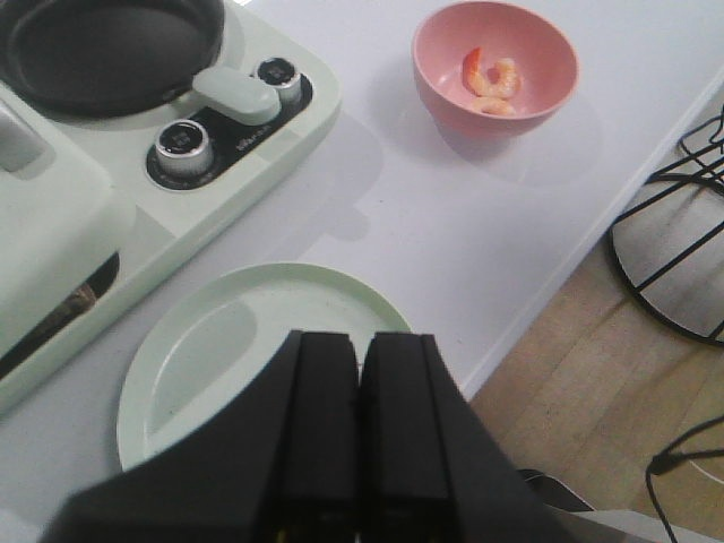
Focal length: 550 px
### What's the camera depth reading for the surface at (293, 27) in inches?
20.8 in.

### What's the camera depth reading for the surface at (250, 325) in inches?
14.5 in.

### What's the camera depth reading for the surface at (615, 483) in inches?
45.1 in.

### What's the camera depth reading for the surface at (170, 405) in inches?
13.3 in.

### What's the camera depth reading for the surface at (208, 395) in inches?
13.5 in.

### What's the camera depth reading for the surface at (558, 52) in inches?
18.3 in.

